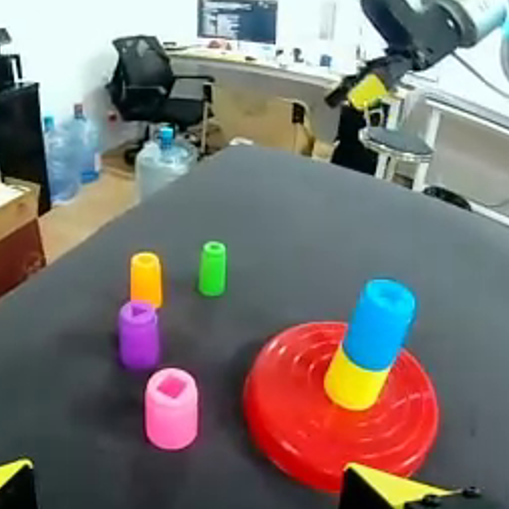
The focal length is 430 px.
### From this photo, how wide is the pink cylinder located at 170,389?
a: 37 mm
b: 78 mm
a: 37 mm

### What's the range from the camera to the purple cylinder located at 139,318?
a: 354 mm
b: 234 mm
a: 354 mm

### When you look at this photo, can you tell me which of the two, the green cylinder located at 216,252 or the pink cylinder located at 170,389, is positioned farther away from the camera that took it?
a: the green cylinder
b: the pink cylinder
a: the green cylinder

